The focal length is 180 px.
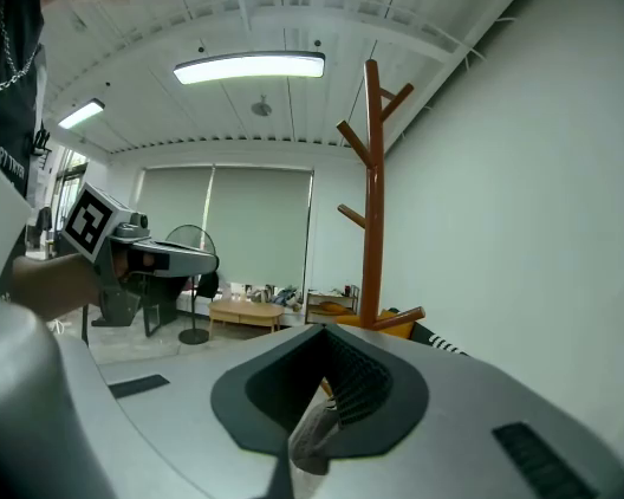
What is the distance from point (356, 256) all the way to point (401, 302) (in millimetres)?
954

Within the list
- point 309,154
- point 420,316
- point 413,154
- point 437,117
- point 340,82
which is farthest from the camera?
point 309,154

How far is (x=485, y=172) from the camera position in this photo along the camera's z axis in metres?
0.753

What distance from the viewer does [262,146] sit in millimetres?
2416

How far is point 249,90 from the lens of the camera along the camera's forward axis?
1.427m

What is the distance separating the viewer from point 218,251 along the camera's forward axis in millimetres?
2665

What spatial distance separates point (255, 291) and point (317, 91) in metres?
2.637

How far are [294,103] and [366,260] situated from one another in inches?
83.88

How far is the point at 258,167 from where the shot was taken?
8.530 ft

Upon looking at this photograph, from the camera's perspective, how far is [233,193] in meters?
2.660

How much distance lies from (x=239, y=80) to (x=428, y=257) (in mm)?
2461

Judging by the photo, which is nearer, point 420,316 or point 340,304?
point 420,316

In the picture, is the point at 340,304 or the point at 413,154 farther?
the point at 340,304

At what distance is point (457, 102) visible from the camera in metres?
0.865

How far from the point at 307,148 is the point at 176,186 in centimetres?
233.7

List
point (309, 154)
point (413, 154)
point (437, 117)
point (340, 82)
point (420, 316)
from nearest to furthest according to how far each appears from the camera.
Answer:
point (420, 316) < point (437, 117) < point (340, 82) < point (413, 154) < point (309, 154)

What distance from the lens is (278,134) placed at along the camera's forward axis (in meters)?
2.260

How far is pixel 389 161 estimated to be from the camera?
2208 mm

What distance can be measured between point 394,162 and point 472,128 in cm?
131.0

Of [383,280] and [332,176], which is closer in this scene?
[383,280]

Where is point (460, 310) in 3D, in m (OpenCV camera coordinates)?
(0.975, 0.432, 0.942)

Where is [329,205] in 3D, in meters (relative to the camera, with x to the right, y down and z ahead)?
(0.244, -0.644, 2.529)

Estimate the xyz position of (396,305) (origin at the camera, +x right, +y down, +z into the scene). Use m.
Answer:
(0.907, 0.628, 1.790)
